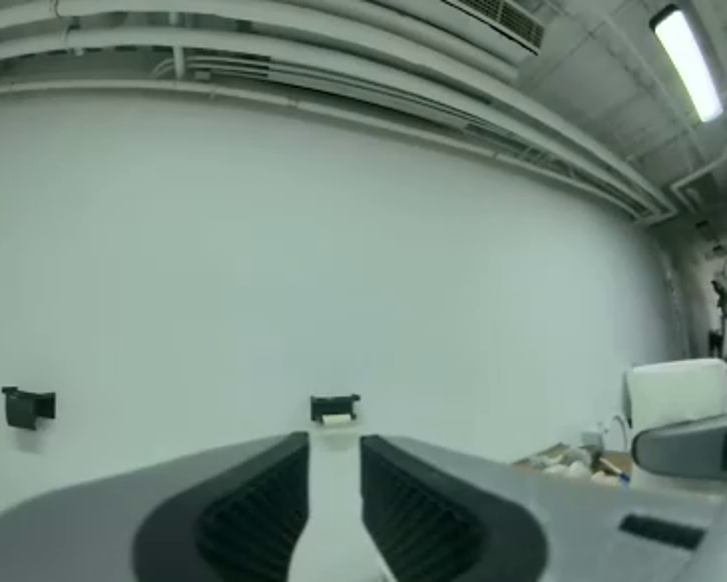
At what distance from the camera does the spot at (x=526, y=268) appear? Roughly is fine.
The depth is 174 centimeters.
